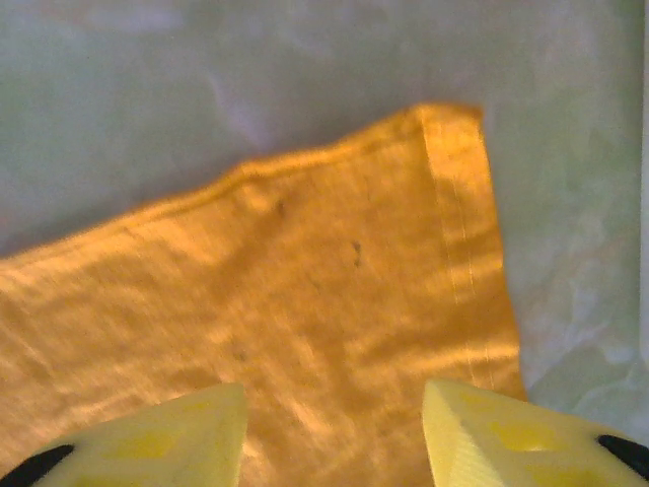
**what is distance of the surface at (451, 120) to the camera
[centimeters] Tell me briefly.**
The z-distance from the camera to the surface at (451, 120) is 14.1 centimeters.

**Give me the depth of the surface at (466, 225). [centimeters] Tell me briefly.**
The camera is separated from the surface at (466, 225) by 15.4 centimeters.

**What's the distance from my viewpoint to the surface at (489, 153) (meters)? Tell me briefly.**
The camera sees the surface at (489, 153) at a depth of 0.147 meters.

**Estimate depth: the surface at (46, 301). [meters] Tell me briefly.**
From the viewpoint of this photo, the surface at (46, 301) is 0.155 meters away.

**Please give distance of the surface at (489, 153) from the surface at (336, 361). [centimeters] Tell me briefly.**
Taking depth into account, the surface at (489, 153) and the surface at (336, 361) are 10.4 centimeters apart.

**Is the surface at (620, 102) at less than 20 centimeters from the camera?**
Yes

